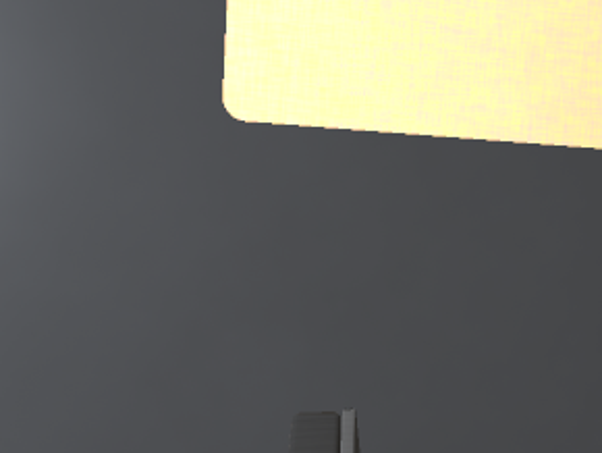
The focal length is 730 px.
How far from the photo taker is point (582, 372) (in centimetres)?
38.5

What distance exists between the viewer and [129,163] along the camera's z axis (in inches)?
13.45

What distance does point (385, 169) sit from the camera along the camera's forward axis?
0.36 meters

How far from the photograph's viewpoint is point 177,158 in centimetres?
34.4

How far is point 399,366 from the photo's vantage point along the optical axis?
37.1 cm
